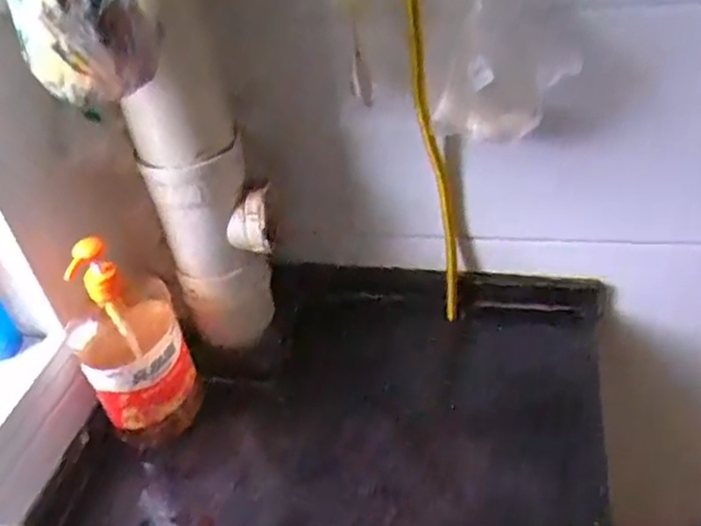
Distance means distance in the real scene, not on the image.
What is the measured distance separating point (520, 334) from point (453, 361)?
0.363ft

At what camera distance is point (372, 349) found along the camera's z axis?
100.2 centimetres

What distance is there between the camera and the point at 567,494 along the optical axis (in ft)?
3.53

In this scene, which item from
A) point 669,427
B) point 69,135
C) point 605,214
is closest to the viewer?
point 69,135

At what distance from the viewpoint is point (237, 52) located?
744 mm

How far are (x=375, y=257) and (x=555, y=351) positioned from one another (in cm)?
29.1

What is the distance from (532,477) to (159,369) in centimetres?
63.7

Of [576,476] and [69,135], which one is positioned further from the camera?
[576,476]

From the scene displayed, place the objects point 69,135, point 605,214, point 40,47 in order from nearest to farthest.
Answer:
point 40,47, point 69,135, point 605,214

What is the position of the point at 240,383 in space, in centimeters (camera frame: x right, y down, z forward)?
(-14.5, 15.9, 88.6)

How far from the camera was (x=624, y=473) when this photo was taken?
3.425 feet

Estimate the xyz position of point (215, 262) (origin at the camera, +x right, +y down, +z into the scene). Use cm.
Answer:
(-16.0, -0.1, 79.6)

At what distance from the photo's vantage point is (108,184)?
731 millimetres

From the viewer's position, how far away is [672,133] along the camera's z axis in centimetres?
71.7

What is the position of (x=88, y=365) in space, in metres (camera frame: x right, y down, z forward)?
(-0.281, 0.109, 0.721)

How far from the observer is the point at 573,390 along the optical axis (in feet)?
3.25

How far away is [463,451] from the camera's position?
1068 millimetres

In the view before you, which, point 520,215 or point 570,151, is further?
point 520,215

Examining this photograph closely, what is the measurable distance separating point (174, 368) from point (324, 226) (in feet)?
0.89

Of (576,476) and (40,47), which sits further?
(576,476)

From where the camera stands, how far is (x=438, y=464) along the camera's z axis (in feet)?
3.57

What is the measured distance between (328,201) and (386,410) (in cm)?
37.0

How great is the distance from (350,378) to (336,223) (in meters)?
0.28
